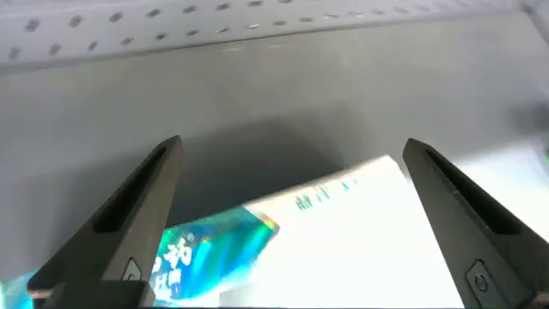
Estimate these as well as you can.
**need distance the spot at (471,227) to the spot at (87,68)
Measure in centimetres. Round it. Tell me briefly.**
Best guess: 27 cm.

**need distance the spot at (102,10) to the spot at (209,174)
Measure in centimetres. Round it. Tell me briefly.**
Best guess: 14 cm.

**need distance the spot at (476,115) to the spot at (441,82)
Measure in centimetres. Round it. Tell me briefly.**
Best guess: 4 cm.

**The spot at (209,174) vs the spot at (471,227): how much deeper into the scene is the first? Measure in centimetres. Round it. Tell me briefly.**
Roughly 13 cm.

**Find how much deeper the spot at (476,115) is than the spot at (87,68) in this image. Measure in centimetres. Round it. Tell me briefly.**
Depth difference is 4 cm.

